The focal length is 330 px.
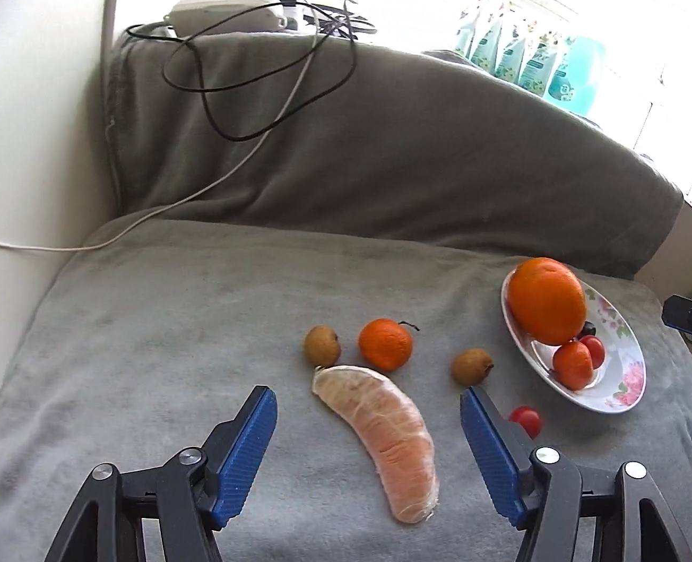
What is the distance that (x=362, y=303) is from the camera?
0.867 feet

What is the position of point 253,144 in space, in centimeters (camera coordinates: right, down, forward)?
(-9.5, -13.8, 30.2)

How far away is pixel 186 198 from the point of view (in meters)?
0.324

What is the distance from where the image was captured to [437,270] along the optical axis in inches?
12.32

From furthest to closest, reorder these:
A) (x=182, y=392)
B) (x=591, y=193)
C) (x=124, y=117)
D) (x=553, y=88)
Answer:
(x=553, y=88) → (x=591, y=193) → (x=124, y=117) → (x=182, y=392)

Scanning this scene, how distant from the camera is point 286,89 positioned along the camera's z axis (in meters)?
0.265

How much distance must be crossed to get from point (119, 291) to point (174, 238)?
0.079 meters

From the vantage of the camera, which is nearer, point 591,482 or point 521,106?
point 591,482

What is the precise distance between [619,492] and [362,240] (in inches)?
11.97

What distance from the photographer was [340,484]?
0.156 meters

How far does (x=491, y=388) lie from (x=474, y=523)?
105mm

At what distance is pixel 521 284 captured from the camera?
231 mm

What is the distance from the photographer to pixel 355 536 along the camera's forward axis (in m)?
0.131

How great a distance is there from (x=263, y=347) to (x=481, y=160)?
286mm

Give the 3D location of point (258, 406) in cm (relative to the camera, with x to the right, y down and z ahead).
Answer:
(-2.9, 4.0, 9.9)

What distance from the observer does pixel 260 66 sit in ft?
0.815

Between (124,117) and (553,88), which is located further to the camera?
(553,88)
